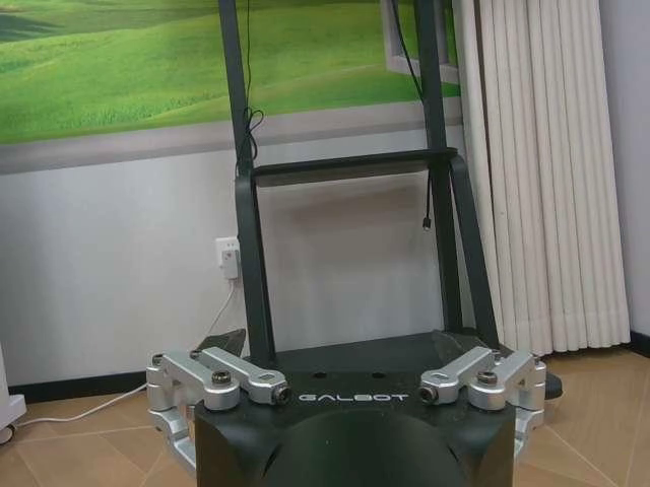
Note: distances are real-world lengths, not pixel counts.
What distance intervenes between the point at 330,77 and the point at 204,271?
2.233ft

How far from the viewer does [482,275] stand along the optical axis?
91.8 cm

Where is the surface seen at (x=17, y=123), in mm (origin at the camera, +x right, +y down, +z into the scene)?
(-874, -352, 1128)

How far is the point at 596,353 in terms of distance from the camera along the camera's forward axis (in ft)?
3.62

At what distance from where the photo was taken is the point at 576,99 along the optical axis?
103.7 cm

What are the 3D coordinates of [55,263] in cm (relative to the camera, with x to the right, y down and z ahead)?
(-78.7, 5.2, 116.0)

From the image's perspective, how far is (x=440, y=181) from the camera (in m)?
1.08

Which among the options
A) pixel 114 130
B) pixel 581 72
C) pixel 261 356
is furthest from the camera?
pixel 114 130

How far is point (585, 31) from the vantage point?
1.02m

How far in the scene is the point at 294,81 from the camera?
1.15 m

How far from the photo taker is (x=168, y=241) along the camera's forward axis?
1.17 meters

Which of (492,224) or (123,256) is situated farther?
(123,256)

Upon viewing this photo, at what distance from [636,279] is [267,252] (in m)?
1.02

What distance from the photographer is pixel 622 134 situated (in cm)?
104.5

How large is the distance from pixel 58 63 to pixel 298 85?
27.04 inches

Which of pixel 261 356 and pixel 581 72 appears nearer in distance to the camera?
pixel 261 356

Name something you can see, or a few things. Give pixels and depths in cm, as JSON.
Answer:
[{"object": "socket", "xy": [226, 256], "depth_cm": 115.6}, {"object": "green meadow mural", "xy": [122, 60], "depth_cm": 112.9}, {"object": "black stand", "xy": [350, 166], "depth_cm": 89.6}, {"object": "wood floor", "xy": [600, 406], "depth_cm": 84.3}]

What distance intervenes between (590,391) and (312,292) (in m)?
0.74
